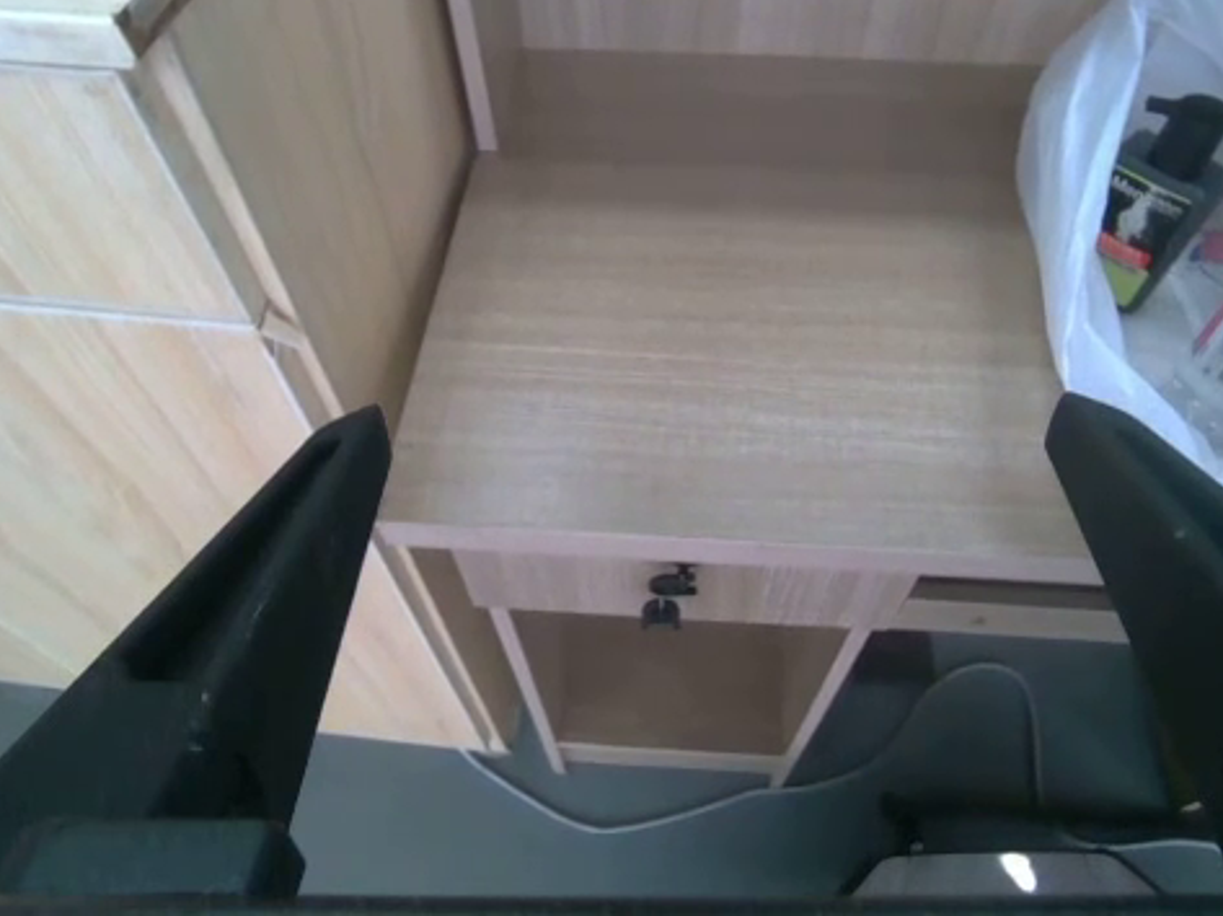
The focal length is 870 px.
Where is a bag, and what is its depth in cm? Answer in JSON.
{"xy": [1180, 40], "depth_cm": 54.0}
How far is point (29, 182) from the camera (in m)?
0.353
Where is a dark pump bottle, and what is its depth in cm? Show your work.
Position in the image: (1167, 190)
Opposite edges: (1127, 308), (1198, 95)
Size in the image = √((1198 − 1127)² + (308 − 95)²) = 225 px
Physical size ≈ 13.3 cm
Distance = focal length × physical size ÷ size in the image = 870 × 13.3 ÷ 225 = 51.4 cm
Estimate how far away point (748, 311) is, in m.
0.567
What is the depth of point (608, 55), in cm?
73.3
